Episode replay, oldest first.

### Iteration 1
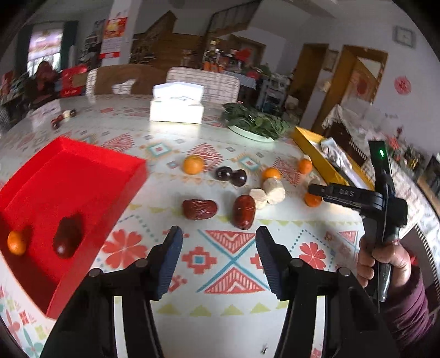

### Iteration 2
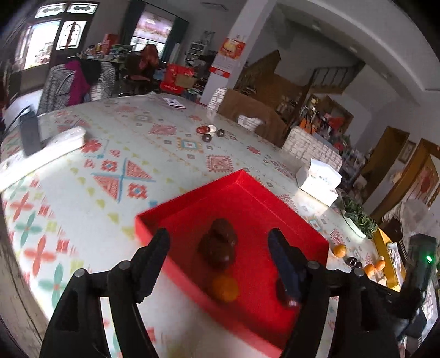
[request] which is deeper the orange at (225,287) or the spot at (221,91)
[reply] The spot at (221,91)
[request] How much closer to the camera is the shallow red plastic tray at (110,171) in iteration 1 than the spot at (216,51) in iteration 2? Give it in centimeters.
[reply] 417.4 centimetres
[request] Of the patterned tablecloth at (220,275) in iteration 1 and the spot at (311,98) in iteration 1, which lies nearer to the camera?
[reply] The patterned tablecloth at (220,275) in iteration 1
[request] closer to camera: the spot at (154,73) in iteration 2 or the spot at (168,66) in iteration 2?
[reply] The spot at (168,66) in iteration 2
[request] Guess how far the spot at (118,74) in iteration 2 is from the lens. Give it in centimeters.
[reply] Roughly 231.2 centimetres
